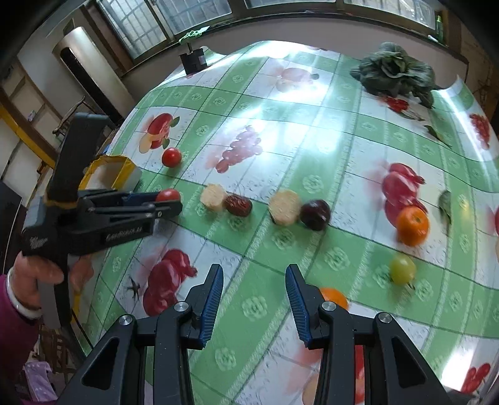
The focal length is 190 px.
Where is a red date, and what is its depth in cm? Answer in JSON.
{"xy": [239, 205], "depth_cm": 18.8}
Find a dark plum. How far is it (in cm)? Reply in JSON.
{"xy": [315, 214], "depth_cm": 15.7}
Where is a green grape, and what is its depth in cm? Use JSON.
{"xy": [402, 269], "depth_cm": 11.9}
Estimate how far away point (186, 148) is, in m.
0.284
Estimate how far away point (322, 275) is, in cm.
15.4
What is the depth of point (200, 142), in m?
0.280
